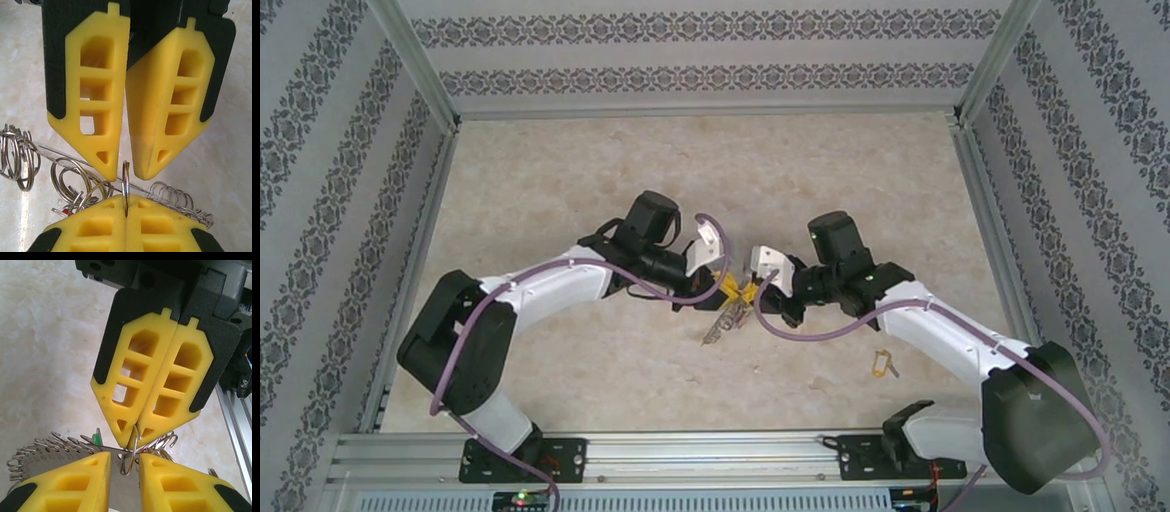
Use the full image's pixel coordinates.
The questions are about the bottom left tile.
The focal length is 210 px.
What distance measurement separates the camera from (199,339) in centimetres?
8.5

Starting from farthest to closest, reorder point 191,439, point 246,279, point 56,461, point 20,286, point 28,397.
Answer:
point 20,286
point 191,439
point 28,397
point 56,461
point 246,279

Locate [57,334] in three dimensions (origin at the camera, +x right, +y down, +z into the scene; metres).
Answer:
(-0.101, -0.076, 0.306)

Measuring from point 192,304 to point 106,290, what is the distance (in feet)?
1.203

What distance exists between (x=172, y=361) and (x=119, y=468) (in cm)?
6.3

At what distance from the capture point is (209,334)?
0.278 feet

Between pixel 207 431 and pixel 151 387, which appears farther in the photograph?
pixel 207 431

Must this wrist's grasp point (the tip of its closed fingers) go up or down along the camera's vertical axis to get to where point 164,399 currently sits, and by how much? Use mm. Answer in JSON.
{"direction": "up", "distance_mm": 28}

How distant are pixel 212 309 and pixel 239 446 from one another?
0.835 ft

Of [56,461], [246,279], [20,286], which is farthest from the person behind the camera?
[20,286]

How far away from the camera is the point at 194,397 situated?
94 millimetres

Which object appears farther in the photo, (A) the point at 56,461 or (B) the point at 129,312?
(A) the point at 56,461

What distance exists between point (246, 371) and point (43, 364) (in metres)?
0.320

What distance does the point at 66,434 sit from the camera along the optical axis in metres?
0.226

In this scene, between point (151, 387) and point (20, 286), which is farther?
point (20, 286)

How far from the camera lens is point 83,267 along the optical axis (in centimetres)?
9.8

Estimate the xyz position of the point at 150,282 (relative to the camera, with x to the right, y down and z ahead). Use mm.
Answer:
(10, -41, 83)

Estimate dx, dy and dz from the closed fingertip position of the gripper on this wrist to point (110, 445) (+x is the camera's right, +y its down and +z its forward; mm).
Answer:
(-18, 32, 139)

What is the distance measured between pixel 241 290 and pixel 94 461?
0.295 feet

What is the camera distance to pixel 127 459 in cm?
10.6

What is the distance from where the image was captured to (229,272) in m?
0.079

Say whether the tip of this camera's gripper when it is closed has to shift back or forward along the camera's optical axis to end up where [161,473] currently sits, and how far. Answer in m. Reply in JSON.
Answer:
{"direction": "back", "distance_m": 0.022}

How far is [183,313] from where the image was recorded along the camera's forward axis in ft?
0.268

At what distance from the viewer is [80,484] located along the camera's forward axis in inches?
2.86

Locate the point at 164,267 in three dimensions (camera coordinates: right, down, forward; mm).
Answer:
(15, -46, 80)

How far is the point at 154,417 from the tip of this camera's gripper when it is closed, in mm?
25

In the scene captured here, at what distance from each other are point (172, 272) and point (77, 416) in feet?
0.641
